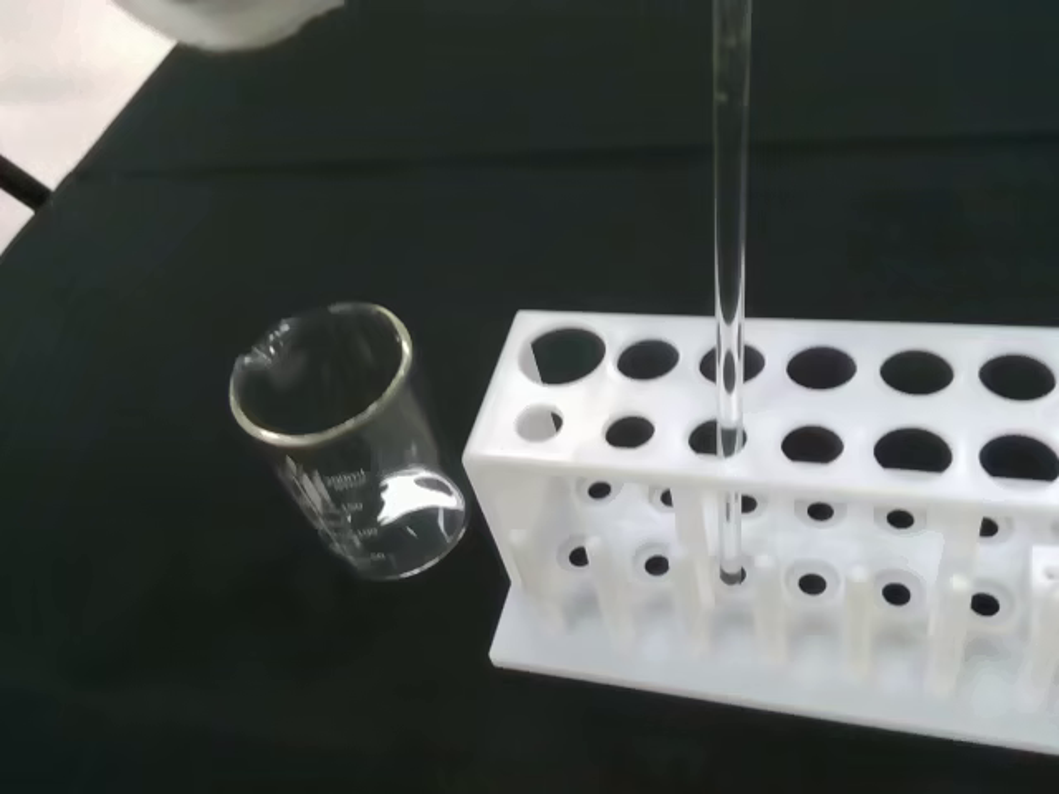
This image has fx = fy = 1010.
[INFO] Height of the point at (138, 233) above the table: 0.0 cm
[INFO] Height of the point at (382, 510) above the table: 4.7 cm
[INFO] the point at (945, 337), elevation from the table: 8.7 cm
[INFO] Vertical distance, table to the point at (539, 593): 3.4 cm
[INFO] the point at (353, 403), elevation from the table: 5.8 cm
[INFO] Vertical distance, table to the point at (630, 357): 8.0 cm
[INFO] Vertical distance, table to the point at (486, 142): 0.0 cm
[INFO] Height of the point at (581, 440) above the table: 8.9 cm
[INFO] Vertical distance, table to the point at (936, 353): 8.6 cm
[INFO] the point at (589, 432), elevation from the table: 8.9 cm
